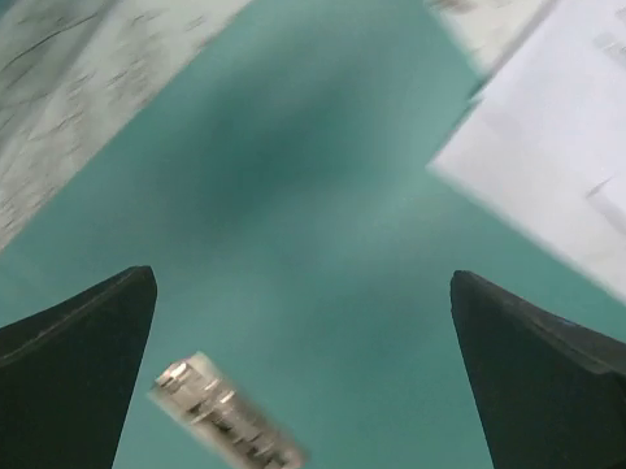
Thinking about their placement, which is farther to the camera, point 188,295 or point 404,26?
point 188,295

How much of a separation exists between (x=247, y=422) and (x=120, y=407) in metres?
0.18

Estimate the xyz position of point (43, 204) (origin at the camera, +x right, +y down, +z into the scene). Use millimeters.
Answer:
(-134, -15, 250)

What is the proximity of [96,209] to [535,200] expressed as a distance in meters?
0.21

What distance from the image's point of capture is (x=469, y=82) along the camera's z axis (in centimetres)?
21.8

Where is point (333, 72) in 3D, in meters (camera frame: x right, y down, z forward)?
(0.009, -0.070, 0.219)

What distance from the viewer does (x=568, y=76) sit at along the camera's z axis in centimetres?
21.5

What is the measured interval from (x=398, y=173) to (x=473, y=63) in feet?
0.19

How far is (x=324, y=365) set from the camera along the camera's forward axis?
10.96 inches

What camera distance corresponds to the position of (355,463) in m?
0.31

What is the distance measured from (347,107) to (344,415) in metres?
0.17

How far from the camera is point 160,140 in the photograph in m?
0.23

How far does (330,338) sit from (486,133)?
129 millimetres

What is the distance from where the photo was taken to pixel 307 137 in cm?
23.0

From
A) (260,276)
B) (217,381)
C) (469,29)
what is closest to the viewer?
(469,29)

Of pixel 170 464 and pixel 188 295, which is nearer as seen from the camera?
pixel 188 295

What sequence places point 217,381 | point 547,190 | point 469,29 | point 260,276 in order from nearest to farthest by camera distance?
point 469,29
point 547,190
point 260,276
point 217,381

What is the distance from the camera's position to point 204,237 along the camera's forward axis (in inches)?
9.93

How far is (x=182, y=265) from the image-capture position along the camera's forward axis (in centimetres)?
25.9

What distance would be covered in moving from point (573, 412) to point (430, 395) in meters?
0.21

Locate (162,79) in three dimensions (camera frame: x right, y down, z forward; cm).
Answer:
(-6.7, -6.9, 22.3)

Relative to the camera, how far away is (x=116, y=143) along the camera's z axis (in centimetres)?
23.6

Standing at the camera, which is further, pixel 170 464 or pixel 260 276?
pixel 170 464
